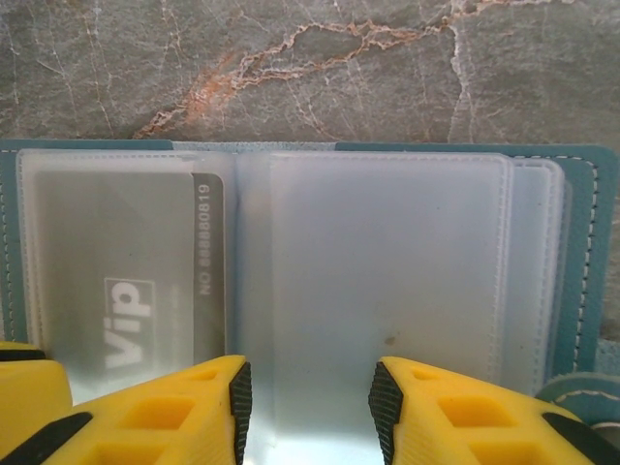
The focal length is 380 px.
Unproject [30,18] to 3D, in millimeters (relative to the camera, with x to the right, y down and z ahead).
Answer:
(-82, -61, 109)

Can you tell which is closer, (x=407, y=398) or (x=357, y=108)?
(x=407, y=398)

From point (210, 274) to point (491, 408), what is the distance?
0.07m

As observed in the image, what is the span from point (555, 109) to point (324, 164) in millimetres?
52

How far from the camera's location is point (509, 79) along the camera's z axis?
83mm

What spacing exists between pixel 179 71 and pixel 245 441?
95 millimetres

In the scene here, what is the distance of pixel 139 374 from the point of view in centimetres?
10.0

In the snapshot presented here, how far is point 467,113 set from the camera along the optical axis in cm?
8.6

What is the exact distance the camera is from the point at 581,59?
8.0cm

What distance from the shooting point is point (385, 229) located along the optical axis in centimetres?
8.5

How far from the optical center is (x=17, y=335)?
120 millimetres

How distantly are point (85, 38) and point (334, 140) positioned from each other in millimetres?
77

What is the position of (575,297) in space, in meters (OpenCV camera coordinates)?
(0.056, 0.015, 0.079)

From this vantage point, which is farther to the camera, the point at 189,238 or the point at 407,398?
the point at 189,238

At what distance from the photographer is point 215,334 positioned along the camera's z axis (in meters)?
0.10

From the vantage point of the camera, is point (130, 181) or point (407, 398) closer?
point (407, 398)

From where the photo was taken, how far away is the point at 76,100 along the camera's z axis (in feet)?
0.35
